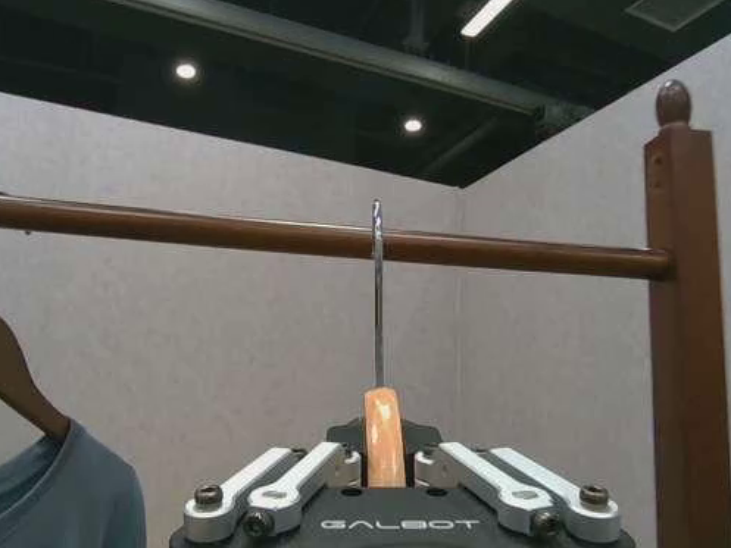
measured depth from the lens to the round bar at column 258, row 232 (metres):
0.4
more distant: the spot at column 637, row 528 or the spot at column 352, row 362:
spot at column 352, row 362
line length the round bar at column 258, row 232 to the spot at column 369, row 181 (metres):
1.9
